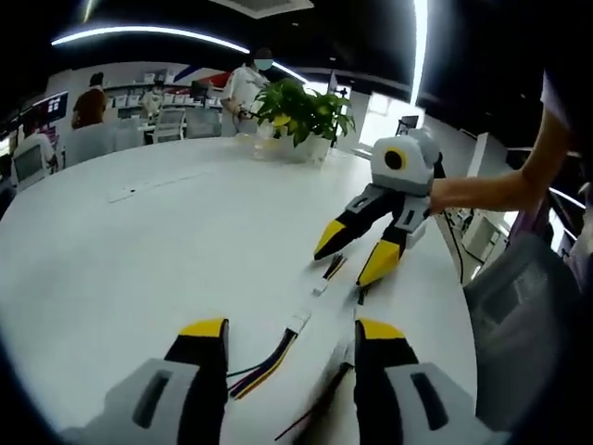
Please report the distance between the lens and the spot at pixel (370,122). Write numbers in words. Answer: four hundred eighty-eight centimetres
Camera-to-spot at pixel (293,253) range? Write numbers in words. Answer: twenty-three centimetres
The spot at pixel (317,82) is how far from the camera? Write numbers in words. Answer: four hundred ninety-nine centimetres
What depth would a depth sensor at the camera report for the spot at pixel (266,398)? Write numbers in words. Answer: nine centimetres
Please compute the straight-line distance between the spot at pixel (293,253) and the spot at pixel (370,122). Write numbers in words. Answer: six hundred eleven centimetres
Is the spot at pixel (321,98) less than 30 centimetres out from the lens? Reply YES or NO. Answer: NO
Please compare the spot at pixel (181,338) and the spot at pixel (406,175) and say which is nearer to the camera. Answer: the spot at pixel (181,338)
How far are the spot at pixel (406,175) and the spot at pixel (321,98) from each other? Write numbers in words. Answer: fifty-four centimetres
